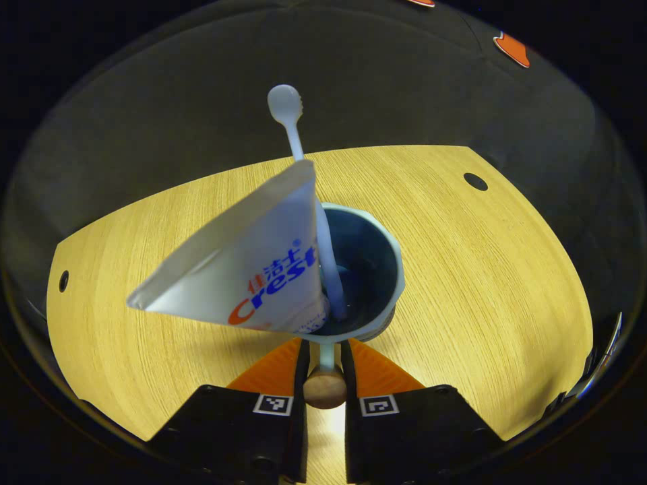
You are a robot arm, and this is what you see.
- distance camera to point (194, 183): 15.1 in
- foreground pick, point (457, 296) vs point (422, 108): point (457, 296)
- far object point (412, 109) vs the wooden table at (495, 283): point (412, 109)
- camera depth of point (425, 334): 9.1 in
